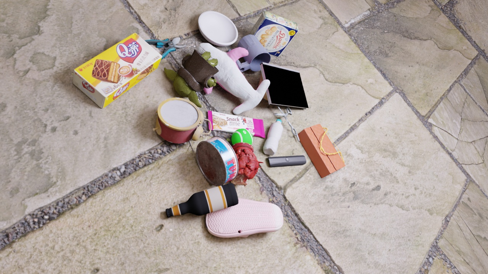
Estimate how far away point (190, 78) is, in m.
1.006
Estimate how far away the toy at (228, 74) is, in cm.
114.0
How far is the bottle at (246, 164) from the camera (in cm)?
100.8
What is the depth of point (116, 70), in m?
0.946
